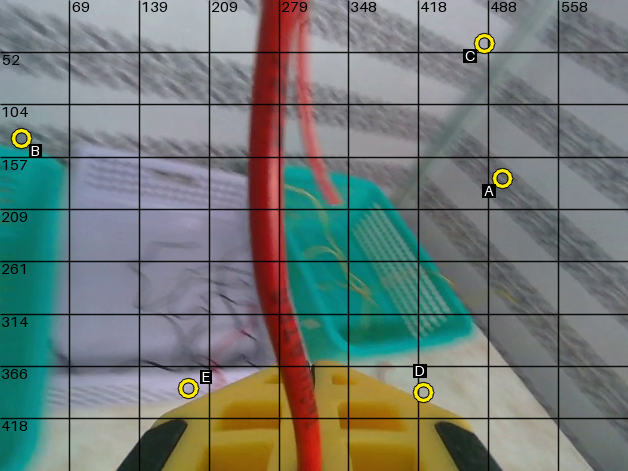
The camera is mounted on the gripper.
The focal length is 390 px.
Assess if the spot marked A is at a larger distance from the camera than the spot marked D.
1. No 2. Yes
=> 2. Yes
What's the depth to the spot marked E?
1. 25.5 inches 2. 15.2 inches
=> 2. 15.2 inches
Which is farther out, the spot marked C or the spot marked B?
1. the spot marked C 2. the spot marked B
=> 1. the spot marked C
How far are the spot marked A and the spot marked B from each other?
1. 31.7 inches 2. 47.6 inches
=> 1. 31.7 inches
